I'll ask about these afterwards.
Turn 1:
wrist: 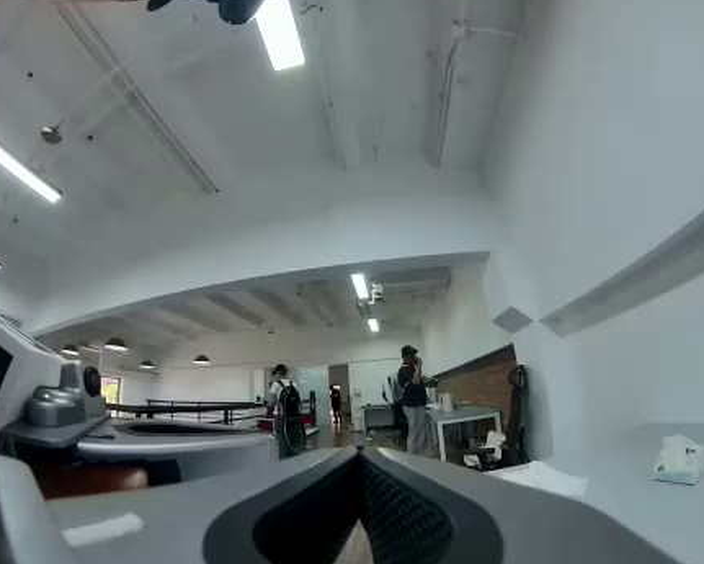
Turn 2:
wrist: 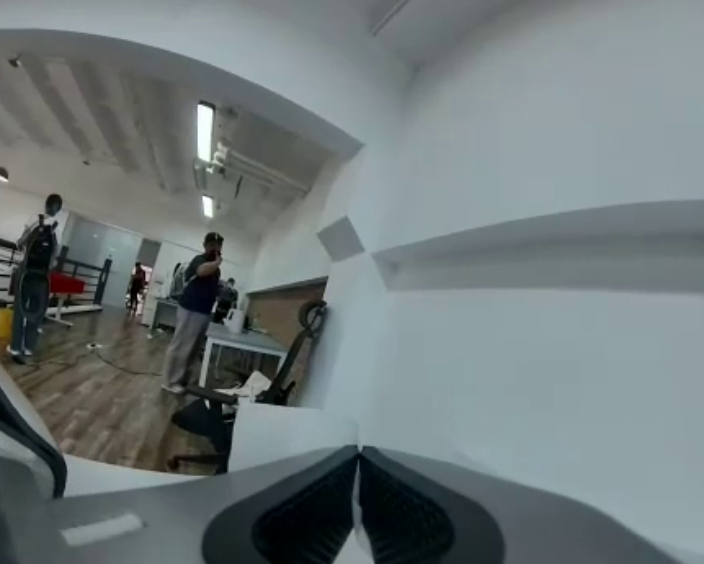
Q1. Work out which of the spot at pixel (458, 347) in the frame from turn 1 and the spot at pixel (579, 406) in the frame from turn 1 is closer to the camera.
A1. The spot at pixel (579, 406) in the frame from turn 1

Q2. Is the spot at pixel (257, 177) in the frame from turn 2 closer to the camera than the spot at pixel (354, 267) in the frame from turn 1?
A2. No

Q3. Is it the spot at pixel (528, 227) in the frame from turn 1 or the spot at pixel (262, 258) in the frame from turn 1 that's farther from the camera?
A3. The spot at pixel (262, 258) in the frame from turn 1

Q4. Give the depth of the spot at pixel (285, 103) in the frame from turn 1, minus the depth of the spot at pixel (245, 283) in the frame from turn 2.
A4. -4.42 metres

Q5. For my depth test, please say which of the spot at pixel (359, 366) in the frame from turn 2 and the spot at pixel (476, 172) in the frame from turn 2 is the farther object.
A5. The spot at pixel (359, 366) in the frame from turn 2

